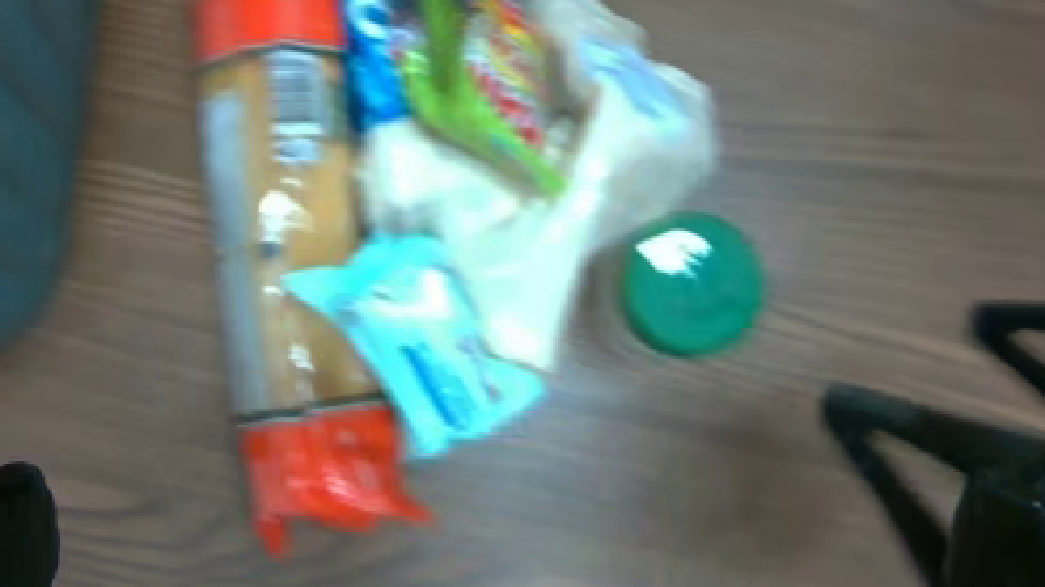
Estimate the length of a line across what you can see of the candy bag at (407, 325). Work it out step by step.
Physical size ≈ 10.8 cm
Endpoints: (356, 255), (486, 432)
Apparent size = sqrt((486 - 356)^2 + (432 - 255)^2) = 220 px
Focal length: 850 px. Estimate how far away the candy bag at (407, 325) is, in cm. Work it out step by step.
Depth = focal length * physical size / apparent size = 850 * 10.8 / 220 = 41.7 cm
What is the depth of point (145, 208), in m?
0.452
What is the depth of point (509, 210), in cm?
42.8
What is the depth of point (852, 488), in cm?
45.9
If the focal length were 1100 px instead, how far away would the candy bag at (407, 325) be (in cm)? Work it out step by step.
Depth = focal length * physical size / apparent size = 1100 * 10.8 / 220 = 54.0 cm
